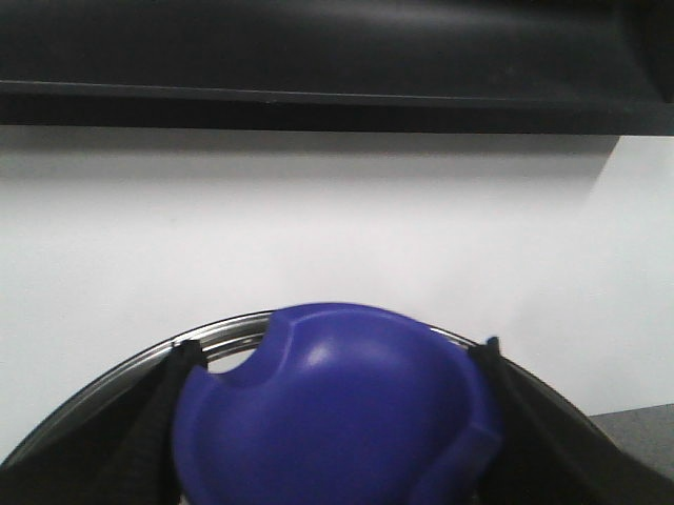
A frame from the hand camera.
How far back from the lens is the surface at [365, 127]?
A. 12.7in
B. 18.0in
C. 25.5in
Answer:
A.
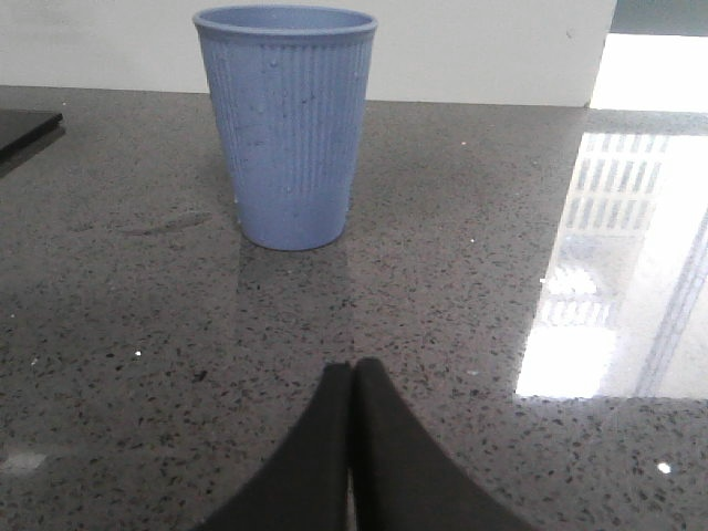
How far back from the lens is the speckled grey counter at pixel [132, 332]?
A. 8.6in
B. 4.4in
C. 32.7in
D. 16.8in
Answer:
A.
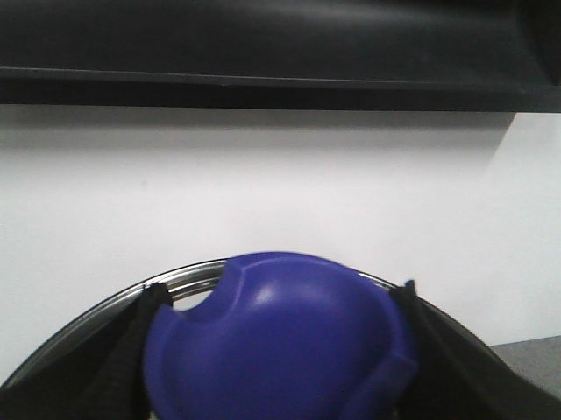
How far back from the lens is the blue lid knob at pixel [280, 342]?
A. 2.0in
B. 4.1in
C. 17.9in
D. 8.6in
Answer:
B.
